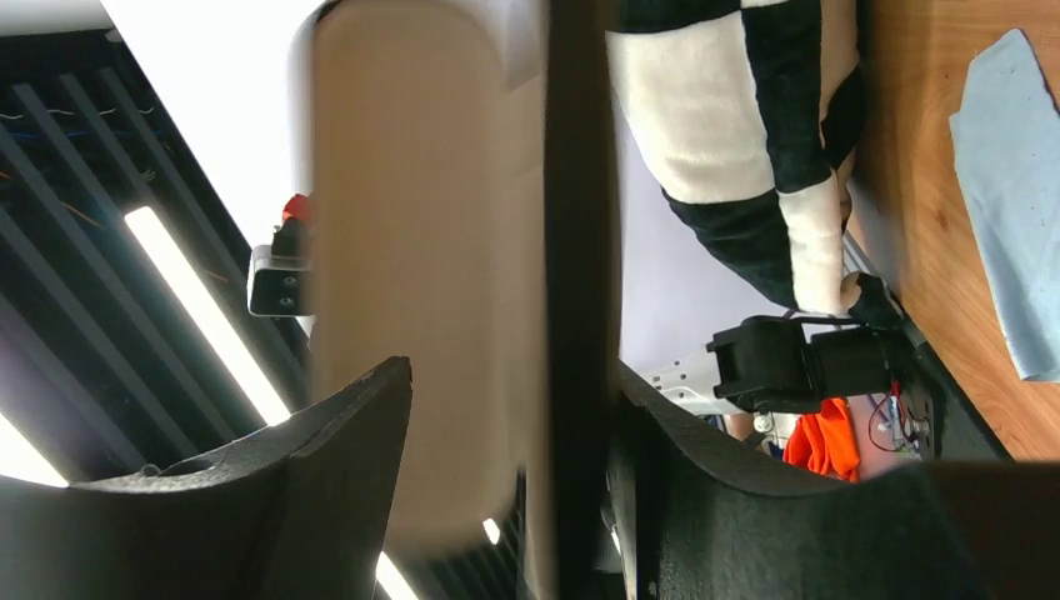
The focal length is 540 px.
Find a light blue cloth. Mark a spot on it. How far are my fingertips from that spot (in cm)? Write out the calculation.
Where the fingertips would meet: at (503, 367), depth ~ 14.9 cm
Light blue cloth: at (1006, 121), depth ~ 23.5 cm
Ahead = object depth - fingertip depth = 23.5 - 14.9 = 8.6 cm
Right of the fingertips ~ 21.9 cm
Down from the fingertips ~ -9.7 cm
Distance = sqrt(ahead**2 + right**2 + down**2) = sqrt(8.6**2 + 21.9**2 + (-9.7)**2) = 25.4 cm
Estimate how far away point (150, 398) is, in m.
1.91
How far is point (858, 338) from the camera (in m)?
0.48
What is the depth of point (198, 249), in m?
2.05
